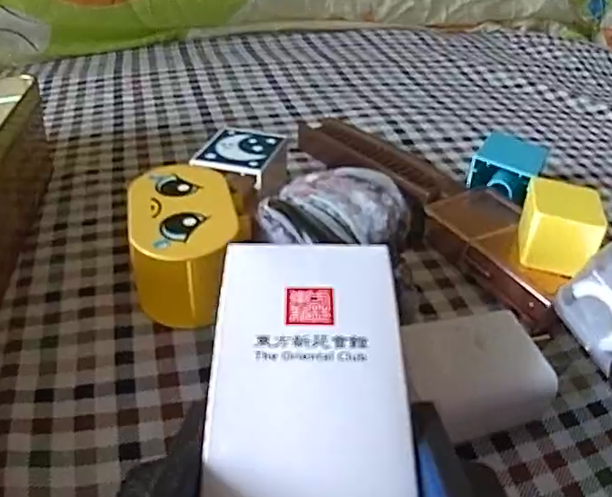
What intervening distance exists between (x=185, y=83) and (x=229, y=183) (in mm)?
196

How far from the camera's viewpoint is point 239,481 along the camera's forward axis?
0.091 m

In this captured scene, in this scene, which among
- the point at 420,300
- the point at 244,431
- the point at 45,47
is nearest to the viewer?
the point at 244,431

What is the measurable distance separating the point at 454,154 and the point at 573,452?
19.6 centimetres

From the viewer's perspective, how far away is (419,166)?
0.261 meters

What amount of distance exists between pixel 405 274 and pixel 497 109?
0.222 metres

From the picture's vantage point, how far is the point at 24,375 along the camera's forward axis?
0.527 feet

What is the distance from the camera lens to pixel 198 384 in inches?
6.50

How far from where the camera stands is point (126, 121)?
323 mm

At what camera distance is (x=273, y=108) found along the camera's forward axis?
0.344 meters

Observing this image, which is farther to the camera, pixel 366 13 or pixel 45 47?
pixel 366 13

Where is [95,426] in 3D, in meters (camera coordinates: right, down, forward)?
(-0.063, 0.052, 0.149)

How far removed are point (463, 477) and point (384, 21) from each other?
49.6cm

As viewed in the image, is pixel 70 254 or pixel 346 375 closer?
pixel 346 375

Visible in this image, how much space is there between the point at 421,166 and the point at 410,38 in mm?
285

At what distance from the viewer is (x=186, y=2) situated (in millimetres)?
419

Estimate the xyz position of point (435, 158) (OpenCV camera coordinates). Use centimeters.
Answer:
(7.2, -5.1, 29.9)

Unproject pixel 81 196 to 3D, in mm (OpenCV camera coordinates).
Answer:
(-110, -27, 252)

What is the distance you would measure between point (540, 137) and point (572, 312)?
8.78 inches

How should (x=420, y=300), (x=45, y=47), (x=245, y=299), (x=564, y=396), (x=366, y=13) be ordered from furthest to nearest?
(x=366, y=13) > (x=45, y=47) > (x=420, y=300) > (x=564, y=396) > (x=245, y=299)

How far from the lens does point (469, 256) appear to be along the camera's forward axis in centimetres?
21.0

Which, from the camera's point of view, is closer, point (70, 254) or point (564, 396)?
point (564, 396)

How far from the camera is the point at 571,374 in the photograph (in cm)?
17.5
